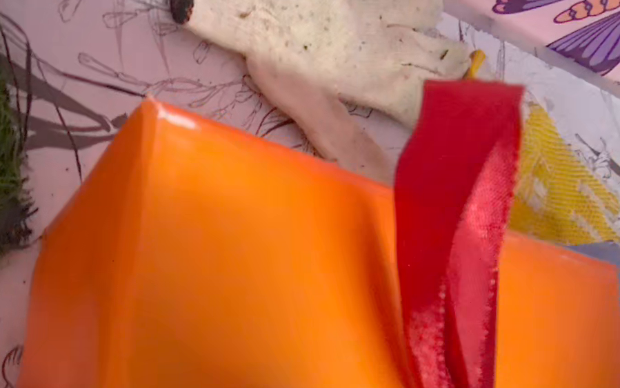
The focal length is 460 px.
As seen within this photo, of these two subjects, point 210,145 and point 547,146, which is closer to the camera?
point 210,145

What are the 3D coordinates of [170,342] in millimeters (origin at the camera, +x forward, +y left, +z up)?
(77, 25, -24)

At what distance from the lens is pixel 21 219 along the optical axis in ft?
0.503

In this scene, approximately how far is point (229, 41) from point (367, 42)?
0.101 m

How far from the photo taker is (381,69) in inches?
11.92

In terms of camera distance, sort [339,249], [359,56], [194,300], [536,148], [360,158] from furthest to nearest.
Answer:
[536,148] → [359,56] → [360,158] → [339,249] → [194,300]

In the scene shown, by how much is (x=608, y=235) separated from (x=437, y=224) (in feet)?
1.288

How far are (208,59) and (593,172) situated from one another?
376mm

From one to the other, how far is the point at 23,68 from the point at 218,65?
0.305 feet

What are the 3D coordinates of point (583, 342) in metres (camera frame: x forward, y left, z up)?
(0.163, -0.082, -0.044)

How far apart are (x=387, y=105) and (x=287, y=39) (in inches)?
3.01

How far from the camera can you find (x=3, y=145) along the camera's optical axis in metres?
0.152

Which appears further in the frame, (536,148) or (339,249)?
(536,148)

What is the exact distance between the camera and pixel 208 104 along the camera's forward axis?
0.741 ft

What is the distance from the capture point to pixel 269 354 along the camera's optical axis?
0.287ft

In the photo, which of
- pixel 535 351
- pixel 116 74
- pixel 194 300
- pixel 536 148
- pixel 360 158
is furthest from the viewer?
pixel 536 148

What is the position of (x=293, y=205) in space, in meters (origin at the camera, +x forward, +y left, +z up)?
(0.100, 0.004, -0.002)

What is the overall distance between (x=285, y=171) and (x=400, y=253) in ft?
0.103

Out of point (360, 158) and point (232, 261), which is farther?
point (360, 158)

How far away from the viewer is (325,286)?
9.9 cm

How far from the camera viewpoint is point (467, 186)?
10.8 centimetres

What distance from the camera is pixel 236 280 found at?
87 mm

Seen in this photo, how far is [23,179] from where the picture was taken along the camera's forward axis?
0.518 feet
